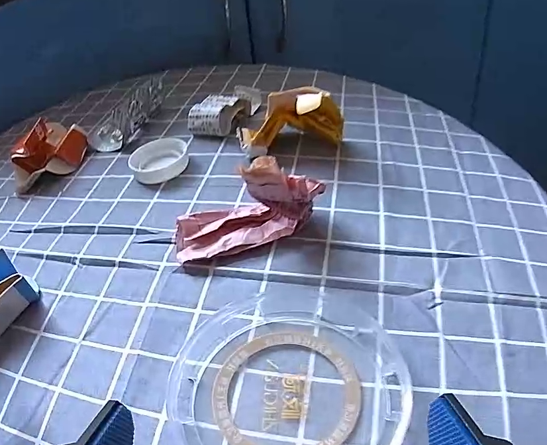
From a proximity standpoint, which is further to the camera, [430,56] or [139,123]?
[430,56]

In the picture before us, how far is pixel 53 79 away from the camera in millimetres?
394

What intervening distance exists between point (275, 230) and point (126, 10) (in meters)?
0.34

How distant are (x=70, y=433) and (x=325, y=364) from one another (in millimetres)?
111

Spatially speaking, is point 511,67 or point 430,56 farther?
point 511,67

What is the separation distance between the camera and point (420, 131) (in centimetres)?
28.6

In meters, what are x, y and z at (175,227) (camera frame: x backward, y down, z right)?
(-0.211, 0.002, -0.052)

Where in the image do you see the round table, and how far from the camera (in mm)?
(512, 251), 193 mm

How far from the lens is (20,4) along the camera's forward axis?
0.33m

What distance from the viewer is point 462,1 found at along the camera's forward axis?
49.0 centimetres

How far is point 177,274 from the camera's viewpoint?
0.648 ft

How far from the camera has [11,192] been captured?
0.28m

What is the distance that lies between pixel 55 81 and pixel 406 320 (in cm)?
43.5

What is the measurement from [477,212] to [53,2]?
43.9cm

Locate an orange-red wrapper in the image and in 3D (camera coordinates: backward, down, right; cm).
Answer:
[45,151], at (-27.6, -6.1, -17.4)

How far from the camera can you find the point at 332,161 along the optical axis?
10.29 inches

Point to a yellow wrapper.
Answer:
(300, 115)

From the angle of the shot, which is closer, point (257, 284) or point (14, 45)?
point (257, 284)

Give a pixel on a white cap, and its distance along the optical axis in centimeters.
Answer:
(159, 159), 27.5 centimeters

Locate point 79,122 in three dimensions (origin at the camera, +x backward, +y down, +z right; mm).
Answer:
(-355, -103, -186)

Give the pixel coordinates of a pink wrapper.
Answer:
(247, 224)

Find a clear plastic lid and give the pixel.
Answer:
(290, 396)

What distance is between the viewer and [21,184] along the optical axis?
0.888 feet
